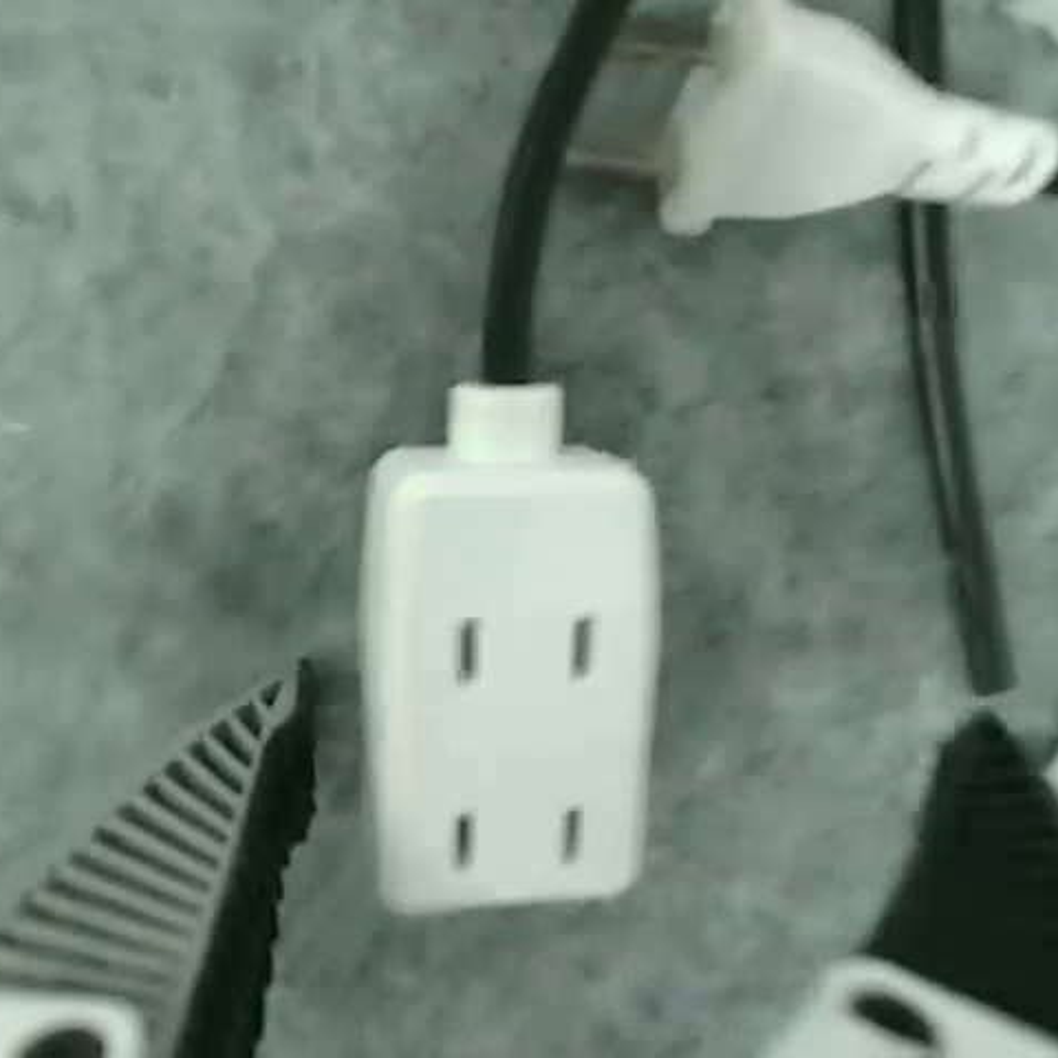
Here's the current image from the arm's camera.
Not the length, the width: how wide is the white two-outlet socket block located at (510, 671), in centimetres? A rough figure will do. 3 centimetres
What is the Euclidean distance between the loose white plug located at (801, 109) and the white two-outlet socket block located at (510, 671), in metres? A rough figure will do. 0.07 metres
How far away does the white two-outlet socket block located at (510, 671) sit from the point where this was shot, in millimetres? 103 millimetres
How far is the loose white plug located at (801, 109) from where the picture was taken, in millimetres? 106 millimetres
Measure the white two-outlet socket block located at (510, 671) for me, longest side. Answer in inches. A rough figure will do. 2 inches
